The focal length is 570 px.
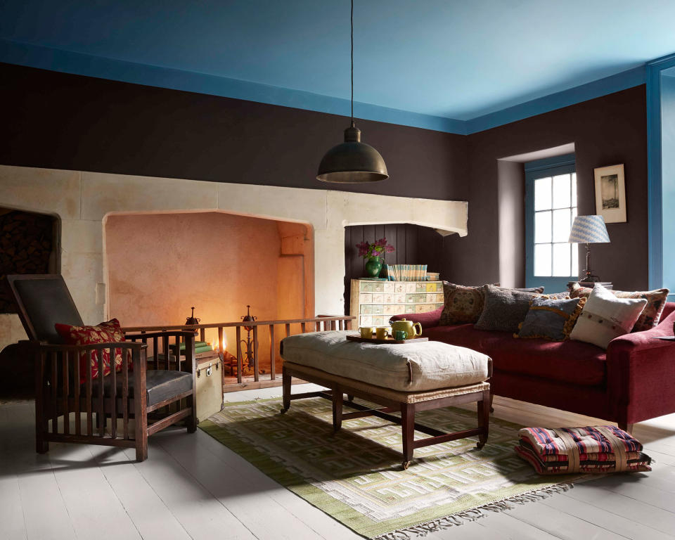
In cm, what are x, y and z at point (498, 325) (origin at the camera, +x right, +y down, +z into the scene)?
(135, 47, 479)

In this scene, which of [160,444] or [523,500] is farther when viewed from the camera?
[160,444]

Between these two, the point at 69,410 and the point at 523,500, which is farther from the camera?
the point at 69,410

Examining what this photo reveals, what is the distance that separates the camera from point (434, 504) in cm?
268

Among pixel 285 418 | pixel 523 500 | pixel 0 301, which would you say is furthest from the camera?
pixel 0 301

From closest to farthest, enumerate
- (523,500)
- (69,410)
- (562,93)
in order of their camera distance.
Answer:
(523,500)
(69,410)
(562,93)

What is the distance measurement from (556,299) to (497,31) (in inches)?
93.3

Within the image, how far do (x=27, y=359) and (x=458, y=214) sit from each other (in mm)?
5405

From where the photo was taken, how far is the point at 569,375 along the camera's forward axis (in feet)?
12.3

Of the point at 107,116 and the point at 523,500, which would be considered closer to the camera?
the point at 523,500

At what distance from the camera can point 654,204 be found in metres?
5.63

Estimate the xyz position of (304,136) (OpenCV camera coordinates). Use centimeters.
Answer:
(-39, -155, 662)

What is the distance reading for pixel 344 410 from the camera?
438cm

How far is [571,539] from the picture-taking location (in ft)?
7.56

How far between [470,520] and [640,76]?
515cm

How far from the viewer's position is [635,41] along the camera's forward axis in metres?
5.16

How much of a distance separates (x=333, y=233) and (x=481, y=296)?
2169 mm

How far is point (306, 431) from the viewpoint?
12.8 ft

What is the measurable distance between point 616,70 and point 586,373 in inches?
150

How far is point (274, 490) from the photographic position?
2865mm

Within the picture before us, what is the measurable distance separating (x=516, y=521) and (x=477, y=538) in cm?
26

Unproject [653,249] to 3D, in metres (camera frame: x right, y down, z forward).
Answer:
(3.14, -0.21, 5.65)

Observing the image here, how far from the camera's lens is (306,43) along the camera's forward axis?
17.1ft
